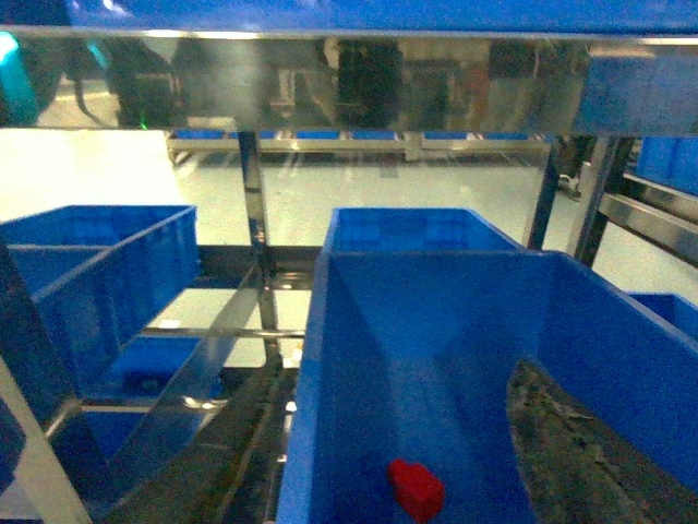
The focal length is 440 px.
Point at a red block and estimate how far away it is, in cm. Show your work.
Location: (416, 488)
Edge pixels: (398, 503), (430, 471)
Size in the image = sqrt((430 - 398)^2 + (503 - 471)^2) = 45 px
Physical size ≈ 4.3 cm
Distance from the camera = focal length * physical size / size in the image = 440 * 4.3 / 45 = 42.0 cm
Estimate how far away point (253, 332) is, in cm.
87.4
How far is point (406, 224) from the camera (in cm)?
104.0
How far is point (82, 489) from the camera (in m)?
0.341
